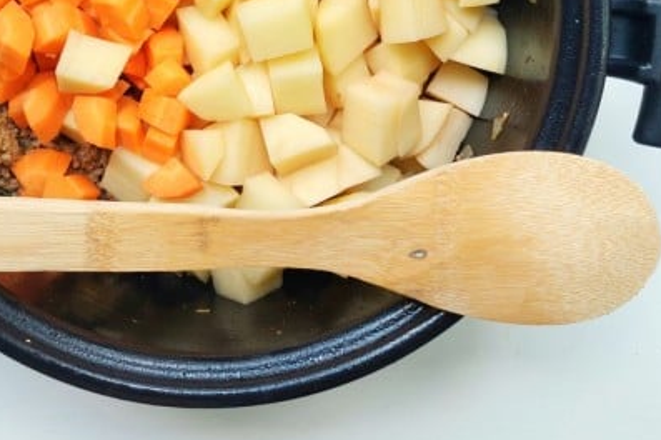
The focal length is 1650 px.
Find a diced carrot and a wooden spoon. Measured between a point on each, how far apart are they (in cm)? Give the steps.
Diced carrot: pixel (9, 40), depth: about 58.2 cm
Wooden spoon: pixel (368, 239), depth: about 54.8 cm
Offset in the image plane: about 14.0 cm
Depth offset = 58.2 - 54.8 = 3.4 cm
Straight-line distance = sqrt(offset in the image plane^2 + depth offset^2) = sqrt(14.0^2 + 3.4^2) = 14.4 cm
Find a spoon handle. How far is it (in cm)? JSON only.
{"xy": [24, 234], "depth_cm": 54.3}
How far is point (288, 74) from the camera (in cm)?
58.3
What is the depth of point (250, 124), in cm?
59.3
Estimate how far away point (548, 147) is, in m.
0.542
